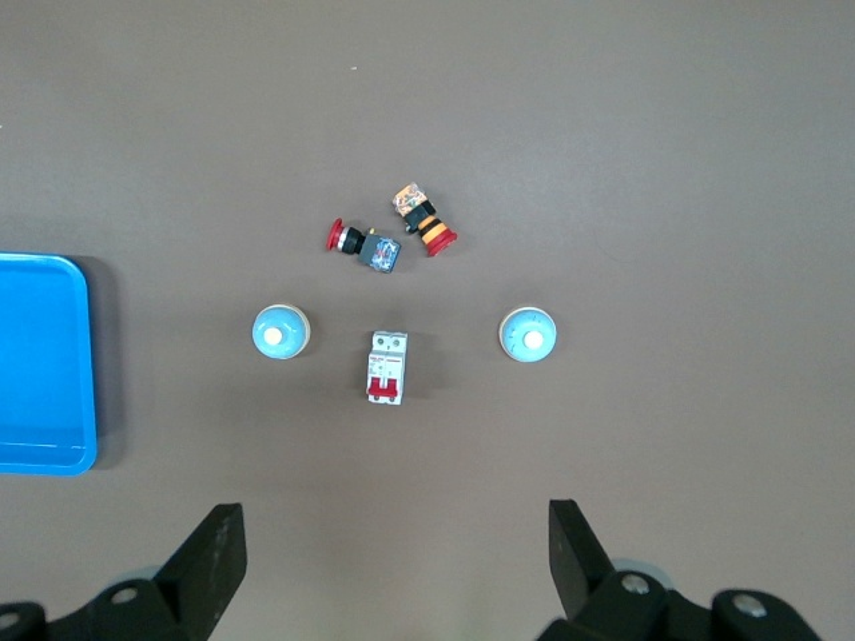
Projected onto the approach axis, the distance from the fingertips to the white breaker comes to 0.384 m.
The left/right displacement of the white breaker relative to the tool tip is 0.030 m to the left.
